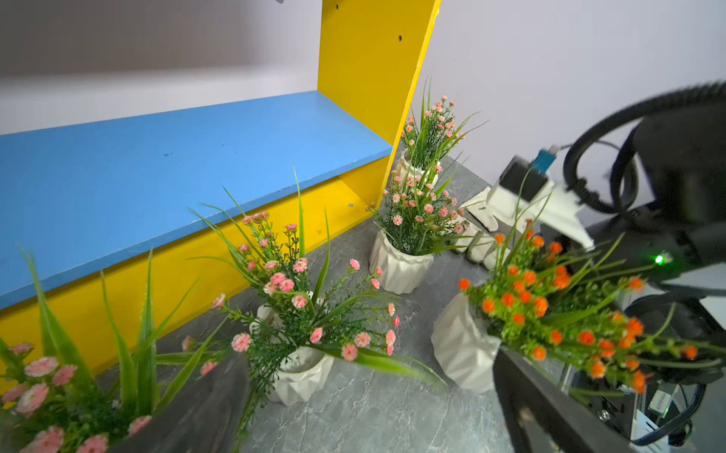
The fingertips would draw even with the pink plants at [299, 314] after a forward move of 9.2 cm.
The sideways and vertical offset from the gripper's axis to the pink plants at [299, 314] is 5.4 cm to the left and 6.8 cm down.
